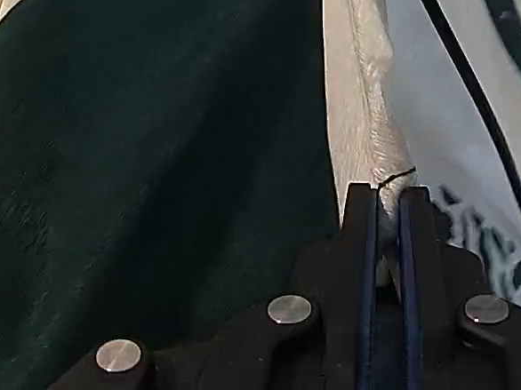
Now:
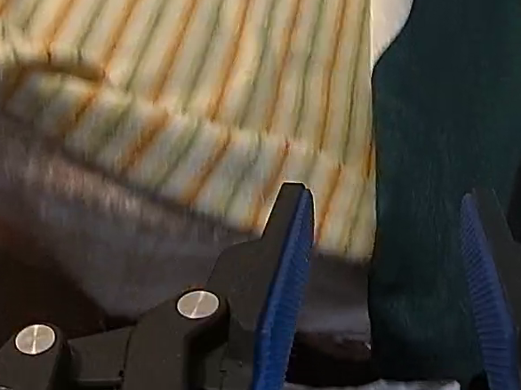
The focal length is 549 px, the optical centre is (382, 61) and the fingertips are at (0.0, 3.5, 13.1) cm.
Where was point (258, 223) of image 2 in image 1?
out of view
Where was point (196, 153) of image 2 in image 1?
out of view
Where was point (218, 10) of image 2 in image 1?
out of view
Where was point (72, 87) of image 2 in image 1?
out of view
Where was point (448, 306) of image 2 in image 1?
[23, 361]
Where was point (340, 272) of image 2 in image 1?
out of view
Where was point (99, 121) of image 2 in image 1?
out of view
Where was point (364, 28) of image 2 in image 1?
[0, 2]
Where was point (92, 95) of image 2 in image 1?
out of view
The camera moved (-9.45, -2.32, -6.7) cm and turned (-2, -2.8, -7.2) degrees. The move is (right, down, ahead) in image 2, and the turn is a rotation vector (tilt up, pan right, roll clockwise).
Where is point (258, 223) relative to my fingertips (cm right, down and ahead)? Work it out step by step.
Same point in image 1: out of view, so can't triangulate
Depth by eye ≈ 14.2 cm
Right of the camera ≈ -3.4 cm
Down from the camera ≈ 4.4 cm
Offset = (right, down, depth) - fingertips = (-3.4, 4.4, 14.2) - (0.0, 3.5, 13.1) = (-3.4, 0.9, 1.1) cm
If I closed now, would that point be between the fingertips? maybe
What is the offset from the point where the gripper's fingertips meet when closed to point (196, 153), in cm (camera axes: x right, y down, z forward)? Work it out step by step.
Same point in image 1: out of view, so can't triangulate
Depth by eye ≈ 13.6 cm
Right of the camera ≈ -4.8 cm
Down from the camera ≈ 2.4 cm
Offset = (right, down, depth) - fingertips = (-4.8, 2.4, 13.6) - (0.0, 3.5, 13.1) = (-4.8, -1.1, 0.5) cm
If I closed now, would that point be between the fingertips? maybe
